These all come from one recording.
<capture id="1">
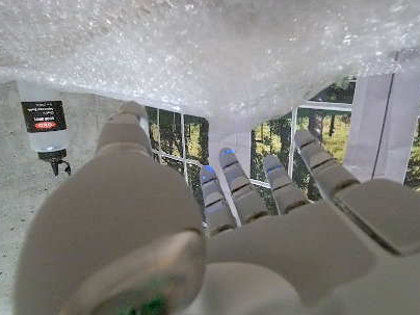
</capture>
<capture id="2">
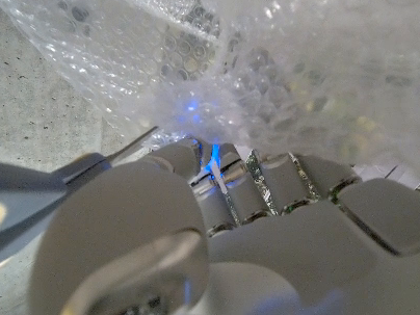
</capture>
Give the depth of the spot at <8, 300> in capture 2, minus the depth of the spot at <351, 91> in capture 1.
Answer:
694 mm
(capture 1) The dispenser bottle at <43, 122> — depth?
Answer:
449 mm
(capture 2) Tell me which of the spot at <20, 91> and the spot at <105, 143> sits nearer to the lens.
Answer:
the spot at <20, 91>
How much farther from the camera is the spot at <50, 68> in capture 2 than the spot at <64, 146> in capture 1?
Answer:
217 mm
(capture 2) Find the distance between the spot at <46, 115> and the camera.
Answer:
766 mm
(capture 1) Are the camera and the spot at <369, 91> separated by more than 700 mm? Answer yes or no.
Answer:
no
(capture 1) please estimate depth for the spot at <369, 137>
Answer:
406 mm
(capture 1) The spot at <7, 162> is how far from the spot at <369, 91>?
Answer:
903 mm
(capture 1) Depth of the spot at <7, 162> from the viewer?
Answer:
692 mm
